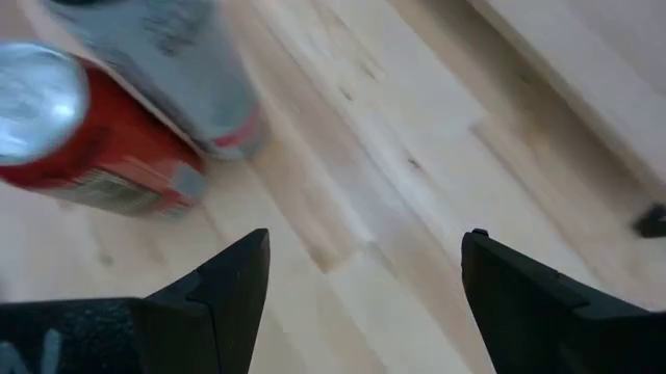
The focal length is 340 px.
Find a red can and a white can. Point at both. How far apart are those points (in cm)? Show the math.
Red can: at (91, 154), depth: about 14.3 cm
White can: at (158, 39), depth: about 12.8 cm
Difference in the image plane: about 5.7 cm
Depth difference = 14.3 - 12.8 = 1.5 cm
Total distance = sqrt(difference in the image plane^2 + depth difference^2) = sqrt(5.7^2 + 1.5^2) = 5.9 cm
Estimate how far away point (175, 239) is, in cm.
24.1
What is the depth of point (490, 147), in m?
0.26
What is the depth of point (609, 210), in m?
0.24
